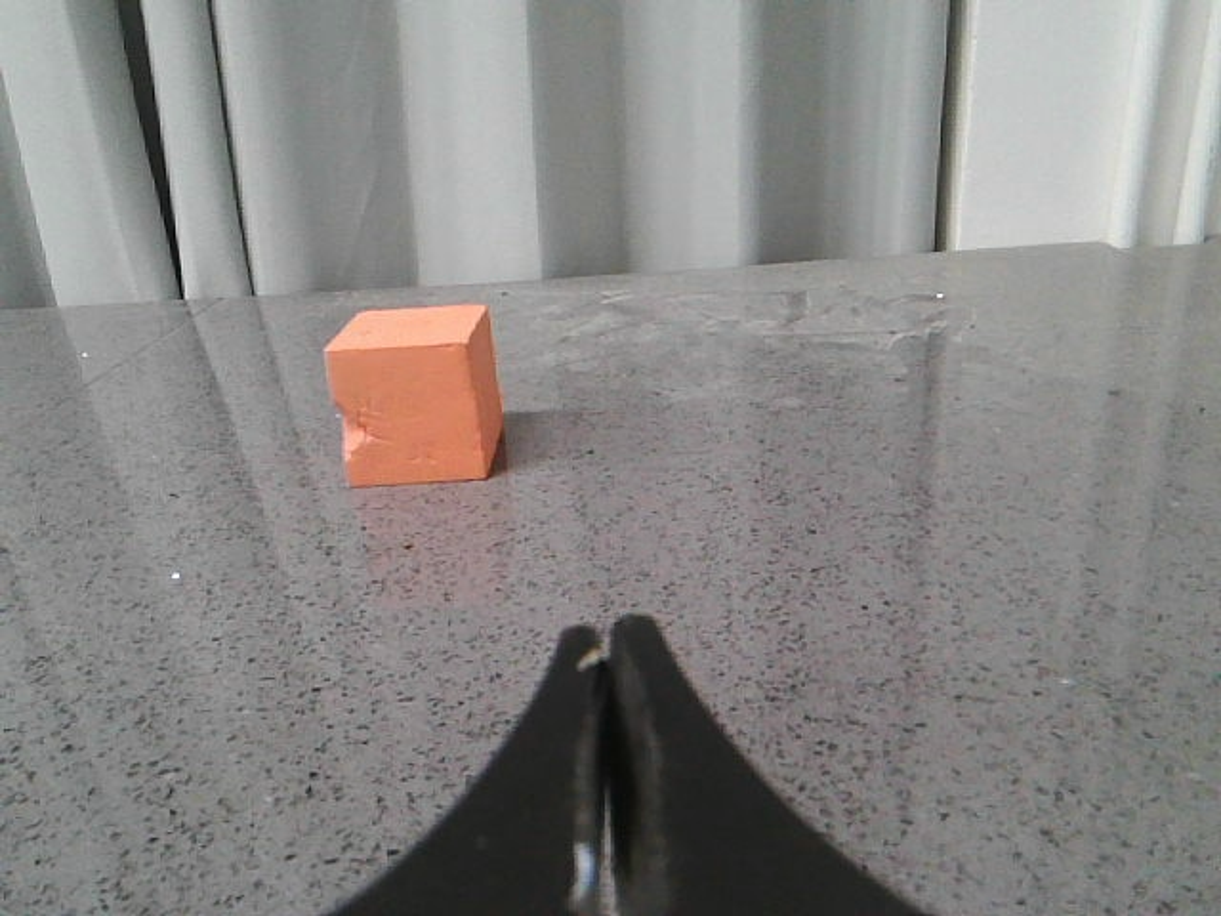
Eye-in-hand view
* **breadth of the orange cube located at (414, 395):** 7 cm
